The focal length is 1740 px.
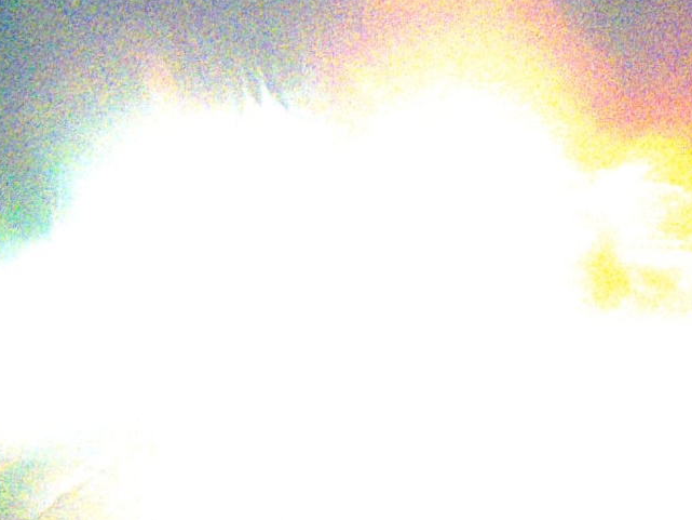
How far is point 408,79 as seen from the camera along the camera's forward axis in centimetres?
642

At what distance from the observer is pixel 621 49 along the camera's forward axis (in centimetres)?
631

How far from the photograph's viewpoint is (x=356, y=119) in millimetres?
6325

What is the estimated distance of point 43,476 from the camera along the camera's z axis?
11.2 m

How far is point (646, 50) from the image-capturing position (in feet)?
20.7

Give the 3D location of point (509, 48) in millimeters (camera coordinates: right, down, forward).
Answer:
(590, -731, 6280)

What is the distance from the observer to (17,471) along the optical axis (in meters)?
11.7

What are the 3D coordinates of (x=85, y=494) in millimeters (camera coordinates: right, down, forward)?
(-1550, 1337, 10658)

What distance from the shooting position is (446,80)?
21.3 feet

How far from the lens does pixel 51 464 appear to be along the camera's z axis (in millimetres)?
12060

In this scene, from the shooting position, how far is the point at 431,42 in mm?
6419
